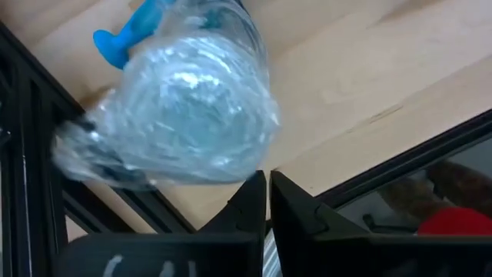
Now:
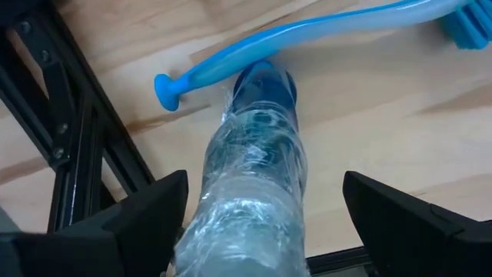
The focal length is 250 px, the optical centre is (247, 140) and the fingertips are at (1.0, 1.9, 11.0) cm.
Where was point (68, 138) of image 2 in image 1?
[5, 114]
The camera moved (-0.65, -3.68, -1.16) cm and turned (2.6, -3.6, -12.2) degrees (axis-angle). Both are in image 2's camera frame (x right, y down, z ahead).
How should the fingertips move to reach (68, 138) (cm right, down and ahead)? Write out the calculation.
Match in image 1: (5, 114)
Lens distortion: small
With the camera's turn undone = (5, 114) rotated by (-2.6, 3.6, 12.2) degrees = (44, 81)
Disparity in y = 81 - 138 = -57 px
Pixels from centre = 81 - 140 = -59 px
Depth = (focal length * move down - pixels from centre * move ahead) / disparity = (250 * (-3.68) - (-59) * (-1.16)) / (-57) = (-920 - 68.44) / (-57) = -988.44 / (-57) = 17.3 cm
Right of the camera: about -12.6 cm
Down from the camera: about -0.1 cm
From the fingertips = (right, down, depth) - fingertips = (-12.6, -0.1, 17.3) - (1.0, 1.9, 11.0) = (-13.6, -2.0, 6.3) cm
Would closing now pinch that exact spot? no
